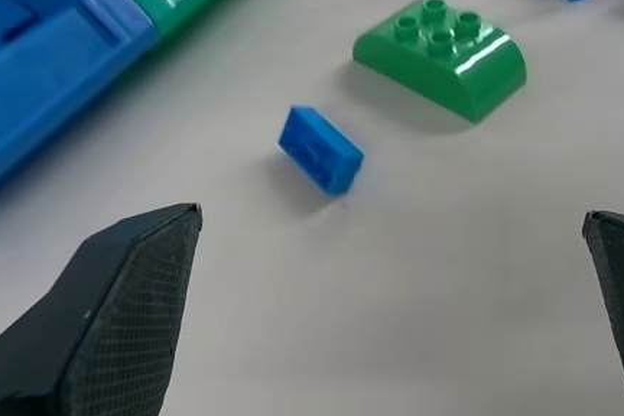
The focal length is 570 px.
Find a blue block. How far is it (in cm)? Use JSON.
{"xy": [319, 149], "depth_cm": 18.2}
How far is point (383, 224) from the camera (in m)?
0.175
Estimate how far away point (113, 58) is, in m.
0.195
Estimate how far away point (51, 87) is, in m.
0.182
